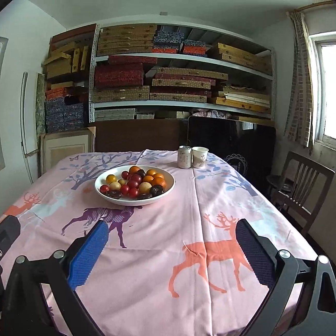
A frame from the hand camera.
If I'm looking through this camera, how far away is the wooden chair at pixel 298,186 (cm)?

About 71.0 centimeters.

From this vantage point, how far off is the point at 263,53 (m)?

About 1.306 meters.

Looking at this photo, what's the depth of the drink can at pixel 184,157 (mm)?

About 683 millimeters.

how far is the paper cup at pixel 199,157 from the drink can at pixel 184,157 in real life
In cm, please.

About 6.4 centimeters.

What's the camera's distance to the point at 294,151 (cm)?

About 121.1 centimeters.

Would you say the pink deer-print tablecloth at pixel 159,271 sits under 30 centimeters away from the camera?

Yes.

